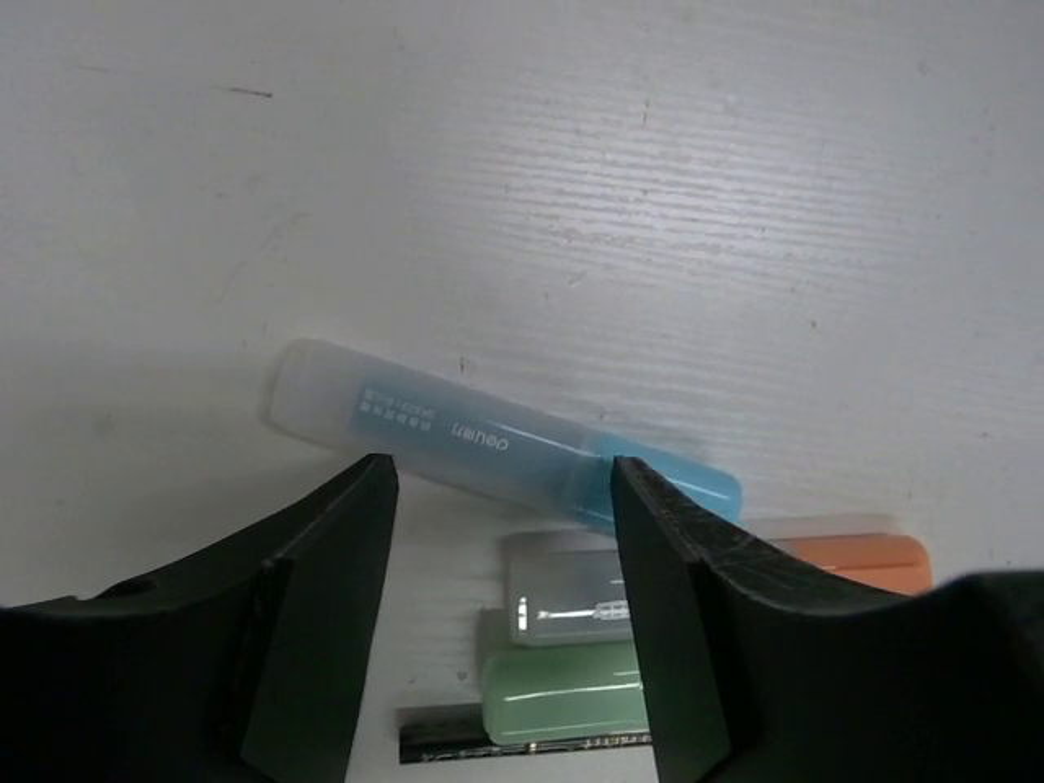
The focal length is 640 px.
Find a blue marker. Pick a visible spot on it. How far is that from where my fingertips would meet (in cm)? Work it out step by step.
Where the fingertips would meet: at (501, 470), depth ≈ 14.9 cm
Blue marker: at (459, 436), depth ≈ 15.1 cm
Ahead = object depth - fingertip depth = 15.1 - 14.9 = 0.2 cm
Right of the fingertips ≈ -1.0 cm
Down from the fingertips ≈ -0.8 cm
Total distance = √(ahead² + right² + down²) = √(0.2² + (-1.0)² + (-0.8)²) = 1.3 cm
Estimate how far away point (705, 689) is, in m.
0.075
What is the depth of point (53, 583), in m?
0.156
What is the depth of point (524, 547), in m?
0.171
